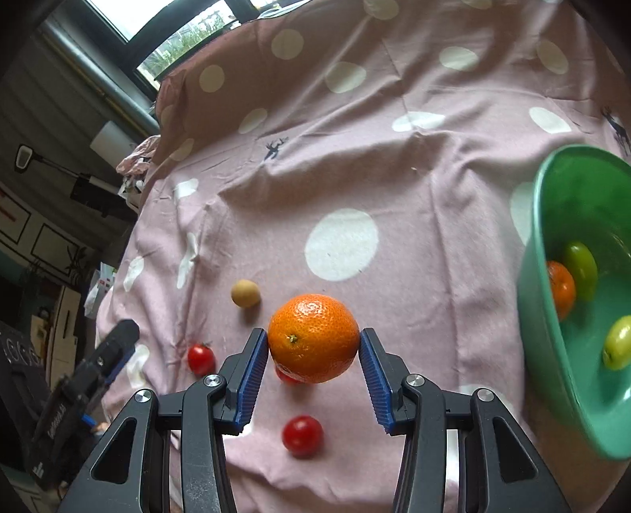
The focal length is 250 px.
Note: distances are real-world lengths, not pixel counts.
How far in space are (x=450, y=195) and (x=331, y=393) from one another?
17.4cm

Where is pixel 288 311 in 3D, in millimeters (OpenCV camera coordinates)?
(-12, 25, 109)

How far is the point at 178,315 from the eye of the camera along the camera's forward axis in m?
0.22

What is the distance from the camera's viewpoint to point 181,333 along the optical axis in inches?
8.34

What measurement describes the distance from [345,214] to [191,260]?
0.17 m

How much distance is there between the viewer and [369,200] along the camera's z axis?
0.22 meters

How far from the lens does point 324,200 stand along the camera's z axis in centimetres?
24.3

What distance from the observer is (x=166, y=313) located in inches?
9.74

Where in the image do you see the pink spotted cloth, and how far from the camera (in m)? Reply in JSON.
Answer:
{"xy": [395, 177], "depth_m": 0.213}

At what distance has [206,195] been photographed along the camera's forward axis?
1.168 ft

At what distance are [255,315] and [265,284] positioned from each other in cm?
3.2

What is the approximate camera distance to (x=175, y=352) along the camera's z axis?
201mm

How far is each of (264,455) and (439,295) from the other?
17.0cm

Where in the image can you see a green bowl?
(535, 236)

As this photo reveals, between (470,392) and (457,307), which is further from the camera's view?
(457,307)

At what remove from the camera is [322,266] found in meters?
0.22

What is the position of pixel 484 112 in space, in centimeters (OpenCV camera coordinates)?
(21.2, -18.7, 21.6)

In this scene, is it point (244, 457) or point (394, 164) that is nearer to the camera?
point (244, 457)

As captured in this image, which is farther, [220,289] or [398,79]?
[398,79]
